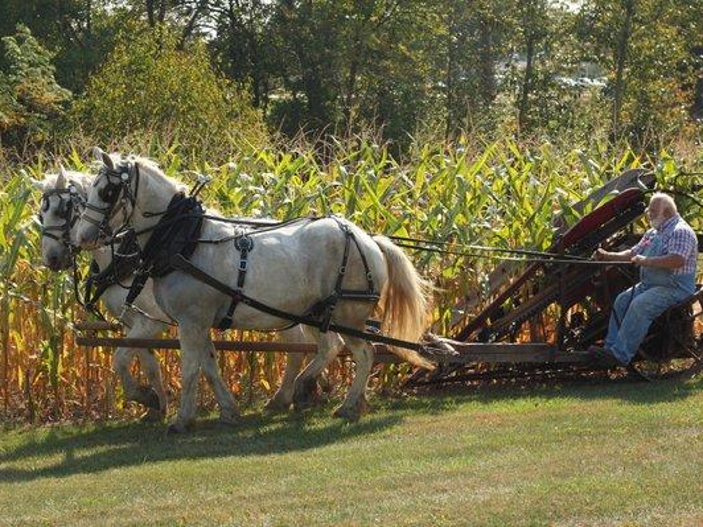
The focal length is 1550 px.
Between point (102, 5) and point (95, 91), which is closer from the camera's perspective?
point (95, 91)

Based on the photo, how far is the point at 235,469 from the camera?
10381mm

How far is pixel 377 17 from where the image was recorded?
41346mm

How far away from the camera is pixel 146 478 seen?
10.2 metres

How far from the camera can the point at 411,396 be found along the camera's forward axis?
13.8 m

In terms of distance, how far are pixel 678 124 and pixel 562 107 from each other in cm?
590

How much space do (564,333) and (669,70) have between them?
2658 cm

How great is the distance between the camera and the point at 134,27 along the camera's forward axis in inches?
1455

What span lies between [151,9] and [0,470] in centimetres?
3398

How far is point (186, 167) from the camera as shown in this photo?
1848 cm

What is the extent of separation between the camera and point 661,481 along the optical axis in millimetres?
9122

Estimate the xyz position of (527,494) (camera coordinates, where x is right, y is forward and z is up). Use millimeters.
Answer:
(1014, 8924, -1329)

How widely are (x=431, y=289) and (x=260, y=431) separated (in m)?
2.42

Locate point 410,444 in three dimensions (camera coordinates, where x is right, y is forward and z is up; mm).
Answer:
(419, 11064, -1290)

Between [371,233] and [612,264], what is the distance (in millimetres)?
2290

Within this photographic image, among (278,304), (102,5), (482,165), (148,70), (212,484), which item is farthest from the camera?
(102,5)

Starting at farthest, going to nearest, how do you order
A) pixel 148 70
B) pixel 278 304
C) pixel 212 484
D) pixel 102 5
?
1. pixel 102 5
2. pixel 148 70
3. pixel 278 304
4. pixel 212 484

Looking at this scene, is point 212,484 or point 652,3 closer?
point 212,484

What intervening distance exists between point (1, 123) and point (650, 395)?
74.3ft

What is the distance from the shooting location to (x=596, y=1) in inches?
1379

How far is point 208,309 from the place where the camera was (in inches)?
471

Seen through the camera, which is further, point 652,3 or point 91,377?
point 652,3

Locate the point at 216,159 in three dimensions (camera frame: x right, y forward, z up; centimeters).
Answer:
(-149, 1704, 115)
